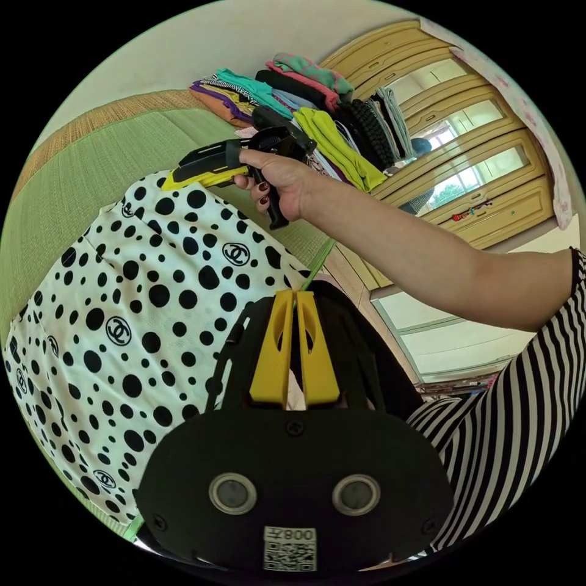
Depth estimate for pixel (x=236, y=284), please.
around 24.0 cm

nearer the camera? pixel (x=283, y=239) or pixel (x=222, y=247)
pixel (x=222, y=247)

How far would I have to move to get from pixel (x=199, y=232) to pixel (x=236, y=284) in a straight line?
around 9.9 cm

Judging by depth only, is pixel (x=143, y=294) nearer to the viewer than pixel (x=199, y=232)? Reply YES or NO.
YES

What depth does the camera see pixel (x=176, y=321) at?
around 18.7 cm

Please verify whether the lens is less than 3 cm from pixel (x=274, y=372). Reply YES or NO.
NO

